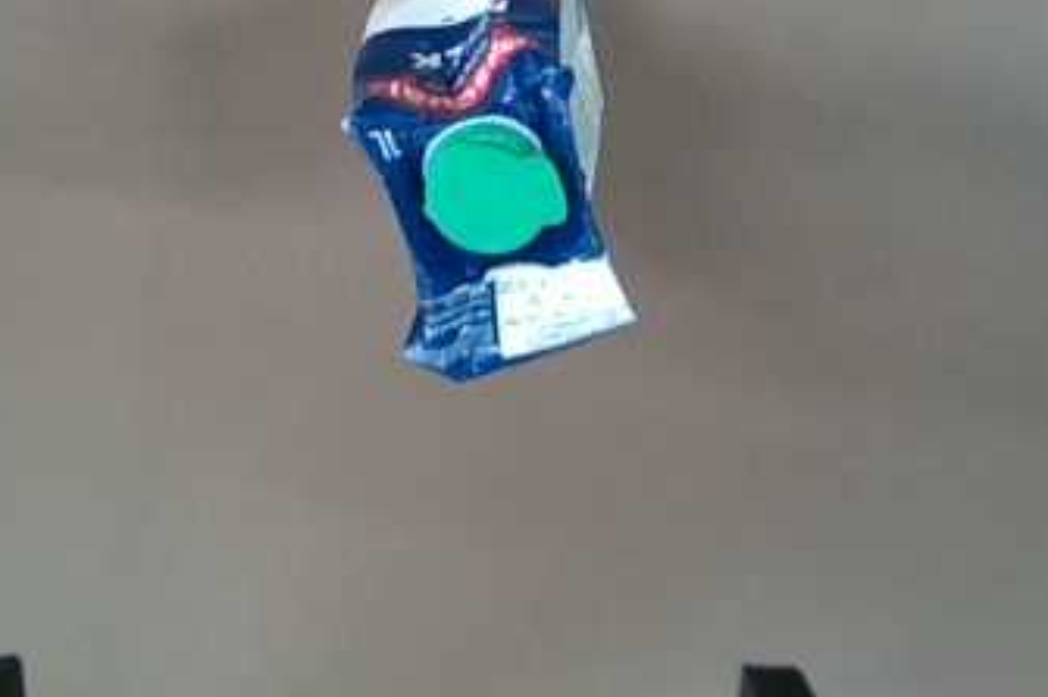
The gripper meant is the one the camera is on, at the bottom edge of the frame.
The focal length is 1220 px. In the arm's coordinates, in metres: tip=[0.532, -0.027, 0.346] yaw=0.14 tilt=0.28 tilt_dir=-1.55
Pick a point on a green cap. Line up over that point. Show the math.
Green cap: pixel (489, 179)
Spot straight below the gripper: (444, 257)
Gap right in the image ~ 0.011 m
Gap up in the image ~ 0.023 m
Image right, in the arm's axes = (cos(yaw), sin(yaw)) = (cos(0.14), sin(0.14)) = (0.990, 0.140)
Image up, in the arm's axes = (-sin(yaw), cos(yaw)) = (-0.140, 0.990)
Move = gap right * image right + gap up * image up = 0.011 * (0.990, 0.140) + 0.023 * (-0.140, 0.990) = (0.008, 0.024) m
Goal = tip + move = (0.532, -0.027) + (0.008, 0.024) = (0.540, -0.003) m
Distance to move = sqrt(0.008**2 + 0.024**2) = 0.025 m
Lined up before moving (within 0.02 m)? 0.025 >= 0.02, so no
